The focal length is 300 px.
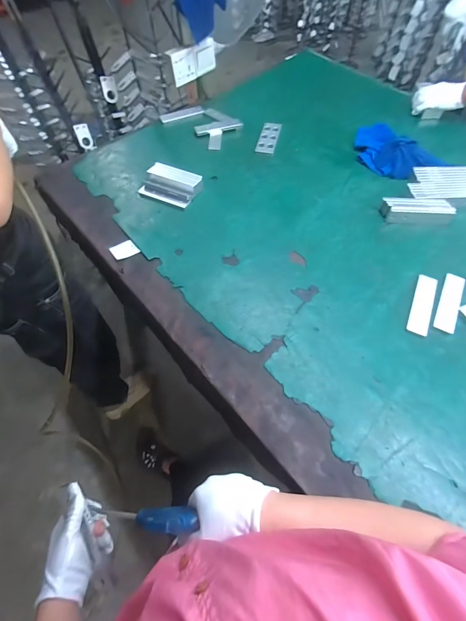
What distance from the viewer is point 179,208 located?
2.666 feet

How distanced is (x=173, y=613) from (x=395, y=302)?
627 mm

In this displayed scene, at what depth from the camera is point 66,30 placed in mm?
1347

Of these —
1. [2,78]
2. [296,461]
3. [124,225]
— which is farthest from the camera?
[2,78]

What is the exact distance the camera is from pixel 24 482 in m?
1.22

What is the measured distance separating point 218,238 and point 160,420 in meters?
0.83

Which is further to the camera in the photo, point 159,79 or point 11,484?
point 159,79

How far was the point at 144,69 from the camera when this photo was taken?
1560mm

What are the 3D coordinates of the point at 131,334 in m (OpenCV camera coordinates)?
(-0.475, 0.111, 1.378)

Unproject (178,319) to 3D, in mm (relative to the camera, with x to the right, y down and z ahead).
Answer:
(-116, 20, 625)

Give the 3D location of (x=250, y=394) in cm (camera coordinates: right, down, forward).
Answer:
(3.3, 15.8, 55.5)

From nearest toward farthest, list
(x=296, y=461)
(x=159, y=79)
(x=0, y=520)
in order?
1. (x=296, y=461)
2. (x=0, y=520)
3. (x=159, y=79)

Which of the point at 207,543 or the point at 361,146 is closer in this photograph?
the point at 207,543

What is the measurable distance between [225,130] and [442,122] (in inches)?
27.52

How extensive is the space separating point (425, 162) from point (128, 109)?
4.527 ft

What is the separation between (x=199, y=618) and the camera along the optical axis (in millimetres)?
205

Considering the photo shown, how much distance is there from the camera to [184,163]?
906 millimetres

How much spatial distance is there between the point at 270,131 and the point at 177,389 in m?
0.98

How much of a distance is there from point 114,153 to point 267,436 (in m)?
0.96

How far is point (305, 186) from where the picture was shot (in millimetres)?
823

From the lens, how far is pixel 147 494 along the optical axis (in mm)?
1072

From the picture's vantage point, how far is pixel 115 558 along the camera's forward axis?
1013 mm

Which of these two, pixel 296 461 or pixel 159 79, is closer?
pixel 296 461
